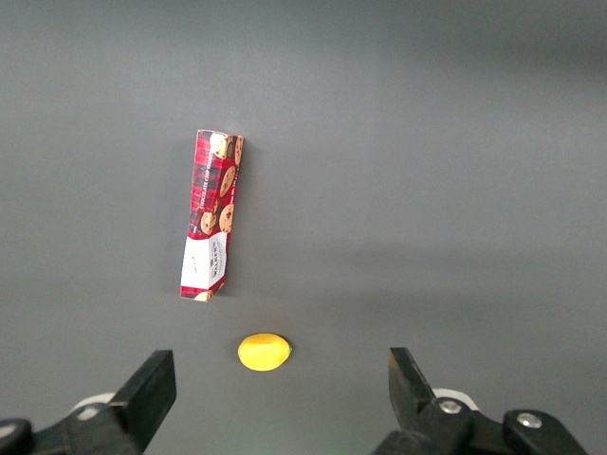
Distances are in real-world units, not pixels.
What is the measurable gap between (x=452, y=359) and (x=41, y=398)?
0.708 meters

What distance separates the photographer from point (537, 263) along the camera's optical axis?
1.946 ft

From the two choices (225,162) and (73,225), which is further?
(73,225)

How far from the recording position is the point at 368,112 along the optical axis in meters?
0.544

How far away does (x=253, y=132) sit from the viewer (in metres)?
0.548

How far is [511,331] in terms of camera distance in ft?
2.016

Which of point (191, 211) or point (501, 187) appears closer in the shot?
point (191, 211)

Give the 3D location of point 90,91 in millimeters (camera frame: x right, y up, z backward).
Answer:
(-314, 206, -532)

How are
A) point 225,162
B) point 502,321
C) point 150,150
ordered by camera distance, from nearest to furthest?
point 225,162 < point 150,150 < point 502,321

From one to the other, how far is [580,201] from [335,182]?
391mm

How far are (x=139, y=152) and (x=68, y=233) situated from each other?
0.572ft

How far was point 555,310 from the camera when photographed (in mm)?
608

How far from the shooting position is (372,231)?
0.579m

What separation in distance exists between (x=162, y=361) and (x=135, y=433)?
0.024 m

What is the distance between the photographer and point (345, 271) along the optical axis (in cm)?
59.0

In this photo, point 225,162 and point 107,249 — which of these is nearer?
point 225,162

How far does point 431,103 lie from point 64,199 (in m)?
0.573

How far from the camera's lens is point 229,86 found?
0.534 m

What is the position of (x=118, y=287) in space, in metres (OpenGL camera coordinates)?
(-0.302, -0.089, -0.589)

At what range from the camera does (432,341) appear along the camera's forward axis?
61.8 cm

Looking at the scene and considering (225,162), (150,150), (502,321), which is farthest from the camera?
(502,321)

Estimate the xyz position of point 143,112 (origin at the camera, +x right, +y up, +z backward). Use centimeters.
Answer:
(-23.9, 17.7, -53.8)

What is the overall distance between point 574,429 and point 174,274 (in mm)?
757
